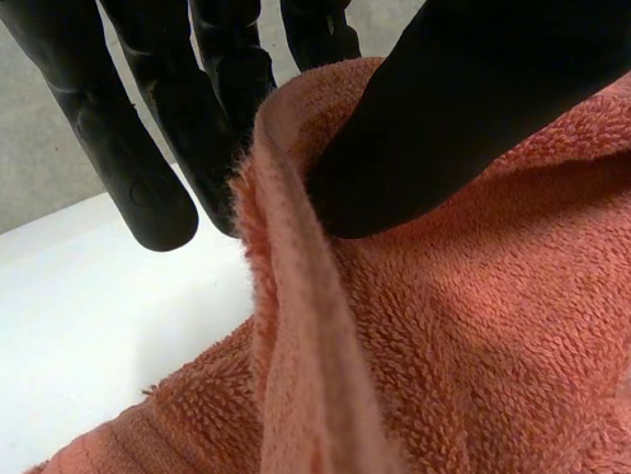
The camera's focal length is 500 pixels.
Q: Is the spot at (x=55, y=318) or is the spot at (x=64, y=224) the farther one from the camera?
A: the spot at (x=64, y=224)
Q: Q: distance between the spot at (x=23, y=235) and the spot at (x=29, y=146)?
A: 10.4 centimeters
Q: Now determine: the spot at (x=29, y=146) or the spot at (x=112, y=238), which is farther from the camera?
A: the spot at (x=29, y=146)
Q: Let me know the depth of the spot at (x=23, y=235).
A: 54.4 centimeters
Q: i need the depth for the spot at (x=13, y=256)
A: 48.9 centimeters
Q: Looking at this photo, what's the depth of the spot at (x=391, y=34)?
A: 64.6 centimeters
